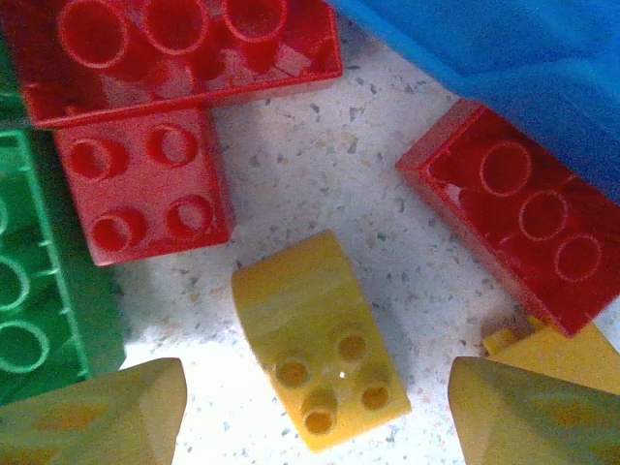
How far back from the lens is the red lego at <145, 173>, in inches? 3.3 inches
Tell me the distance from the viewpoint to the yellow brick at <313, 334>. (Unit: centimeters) 9.4 centimeters
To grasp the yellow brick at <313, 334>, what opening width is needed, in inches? 1.2 inches
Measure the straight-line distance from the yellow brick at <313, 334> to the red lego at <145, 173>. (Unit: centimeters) 5.4 centimeters
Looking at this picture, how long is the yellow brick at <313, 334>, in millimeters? 53 millimeters
